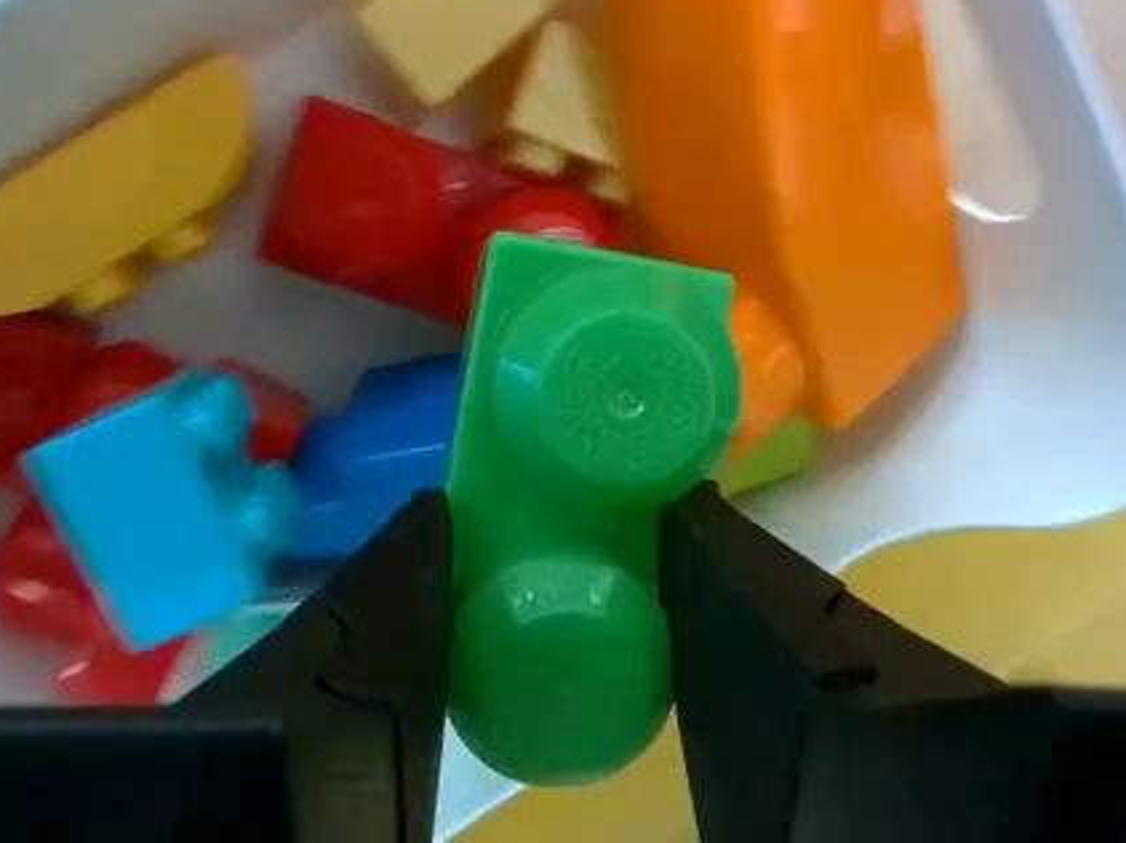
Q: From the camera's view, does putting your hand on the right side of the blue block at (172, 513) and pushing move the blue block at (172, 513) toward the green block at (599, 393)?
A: No
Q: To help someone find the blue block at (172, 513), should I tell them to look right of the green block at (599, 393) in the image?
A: No
